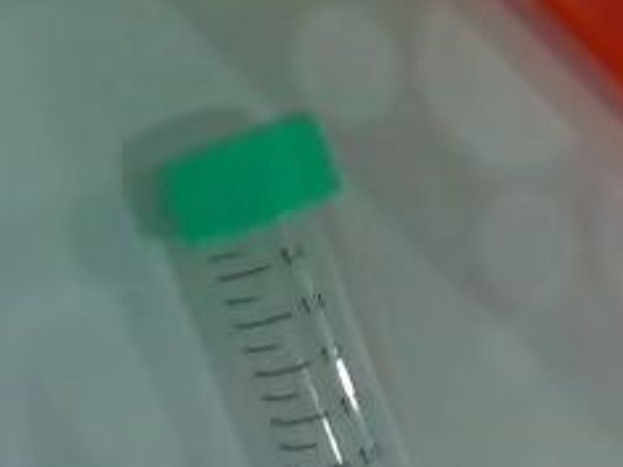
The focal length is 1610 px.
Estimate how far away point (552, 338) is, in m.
0.228
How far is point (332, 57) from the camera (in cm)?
22.6
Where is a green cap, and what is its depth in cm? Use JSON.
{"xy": [271, 171], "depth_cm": 19.7}
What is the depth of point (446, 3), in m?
0.234
